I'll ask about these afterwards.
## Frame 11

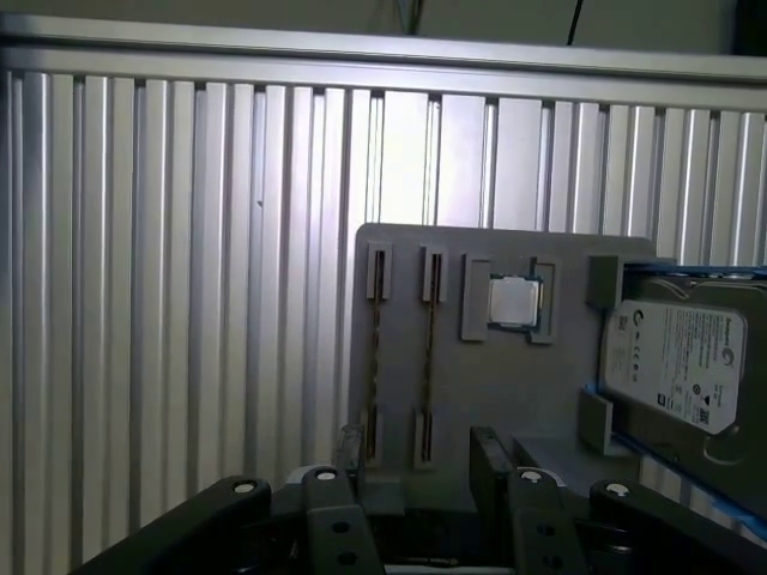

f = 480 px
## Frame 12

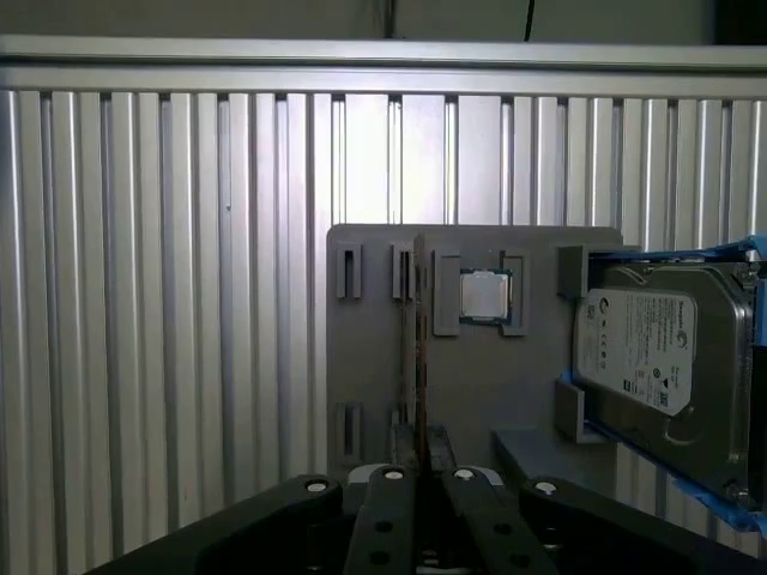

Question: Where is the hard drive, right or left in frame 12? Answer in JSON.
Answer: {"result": "right"}

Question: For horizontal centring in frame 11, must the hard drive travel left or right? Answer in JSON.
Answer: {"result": "left"}

